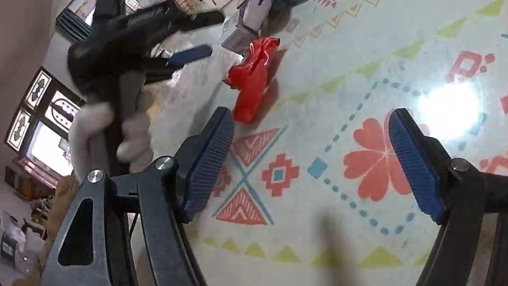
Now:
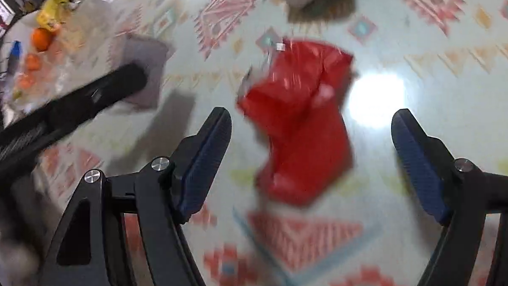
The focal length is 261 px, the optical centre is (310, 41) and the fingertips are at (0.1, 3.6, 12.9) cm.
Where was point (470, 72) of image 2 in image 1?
[344, 22]
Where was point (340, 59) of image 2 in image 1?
[269, 43]
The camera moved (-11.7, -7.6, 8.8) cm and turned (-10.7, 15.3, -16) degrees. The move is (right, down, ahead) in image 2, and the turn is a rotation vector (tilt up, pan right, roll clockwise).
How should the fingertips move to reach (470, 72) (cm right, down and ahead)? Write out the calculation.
In image 1: (344, 22)
Lens distortion: too large to triangulate
Depth by eye ≈ 13.3 cm
Right of the camera ≈ 9.5 cm
Down from the camera ≈ 1.8 cm
From the fingertips = (right, down, depth) − fingertips = (9.5, 1.8, 13.3) − (0.1, 3.6, 12.9) = (9.4, -1.8, 0.4) cm
Between the fingers? no
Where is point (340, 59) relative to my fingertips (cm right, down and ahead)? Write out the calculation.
In image 1: (269, 43)
Lens distortion: small
With the camera's turn undone = (269, 43) rotated by (10.7, -15.3, 16) degrees = (200, -31)
Disparity in x = 200 − 340 = -140 px
Pixels from centre = 200 − 310 = -110 px
Depth = (focal length × move right − pixels from centre × move ahead) ÷ disparity = (261 × (-11.7) − (-110) × 8.8) ÷ (-140) = (-3053.7 − (-968)) ÷ (-140) = -2085.7 ÷ (-140) = 14.9 cm
Right of the camera = (x − centre x) × depth ÷ focal length = (340 − 310) × 14.9 ÷ 261 = 1.7 cm
Down from the camera = (y − centre y) × depth ÷ focal length = (59 − 41) × 14.9 ÷ 261 = 1.0 cm
From the fingertips = (right, down, depth) − fingertips = (1.7, 1.0, 14.9) − (0.1, 3.6, 12.9) = (1.6, -2.6, 2.0) cm
Between the fingers? no
